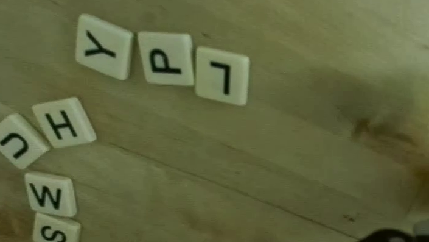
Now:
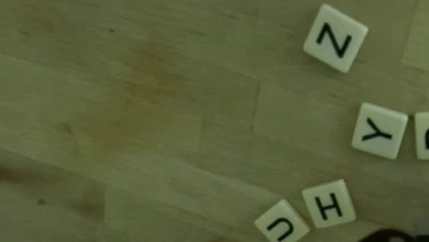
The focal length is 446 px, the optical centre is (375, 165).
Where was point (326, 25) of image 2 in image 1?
out of view
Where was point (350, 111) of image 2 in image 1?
[72, 21]
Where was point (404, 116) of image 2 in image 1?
[127, 34]
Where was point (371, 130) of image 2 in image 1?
[93, 45]
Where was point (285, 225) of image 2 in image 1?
[18, 141]
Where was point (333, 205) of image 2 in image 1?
[66, 124]
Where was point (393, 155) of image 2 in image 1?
[121, 76]
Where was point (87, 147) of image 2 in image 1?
out of view
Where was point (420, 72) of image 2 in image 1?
out of view
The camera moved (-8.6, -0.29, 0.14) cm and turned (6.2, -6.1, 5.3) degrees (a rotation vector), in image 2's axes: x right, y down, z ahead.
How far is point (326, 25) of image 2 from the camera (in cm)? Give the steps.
Match in image 1: out of view, so can't triangulate
Depth by eye ≈ 16.3 cm
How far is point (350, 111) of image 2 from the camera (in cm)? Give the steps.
Match in image 1: (72, 21)
Lens distortion: small
Corrected for the turn = (72, 21) rotated by (-6.2, 6.1, -5.3) degrees = (135, 104)
Shift in x = 135 − 350 = -215 px
Pixels from centre = 135 − 375 = -240 px
Depth = (focal length × move right − pixels from centre × move ahead) ÷ shift = (446 × (-8.6) − (-240) × 0.14) ÷ (-215) = (-3835.6 − (-33.6)) ÷ (-215) = -3802 ÷ (-215) = 17.7 cm
